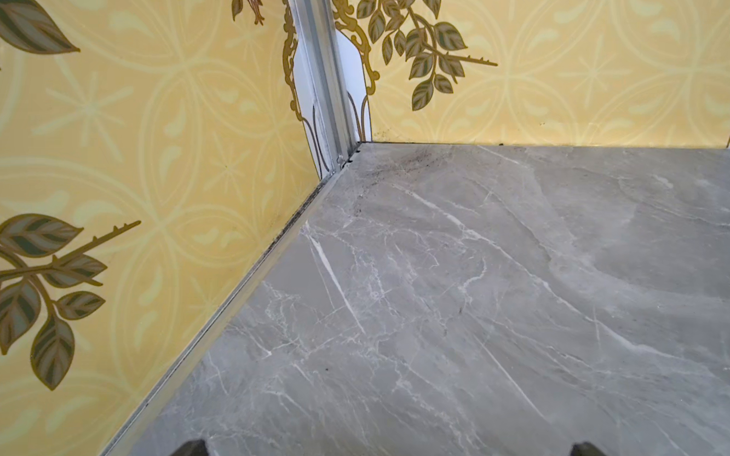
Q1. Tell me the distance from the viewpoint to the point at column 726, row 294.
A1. 23.2 centimetres

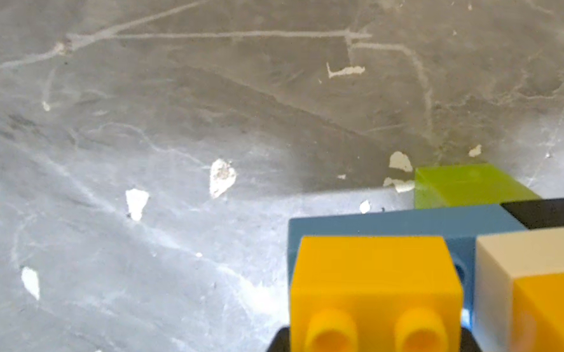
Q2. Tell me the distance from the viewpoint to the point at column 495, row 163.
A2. 15.8 centimetres

